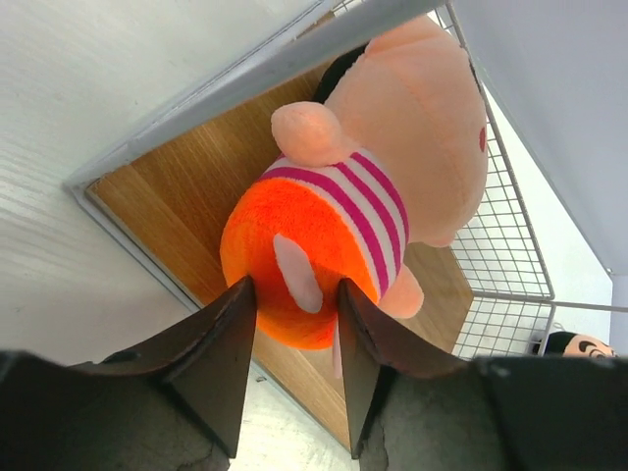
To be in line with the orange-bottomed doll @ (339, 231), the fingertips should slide 1.5 cm right.
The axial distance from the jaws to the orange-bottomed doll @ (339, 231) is 1.0 cm.
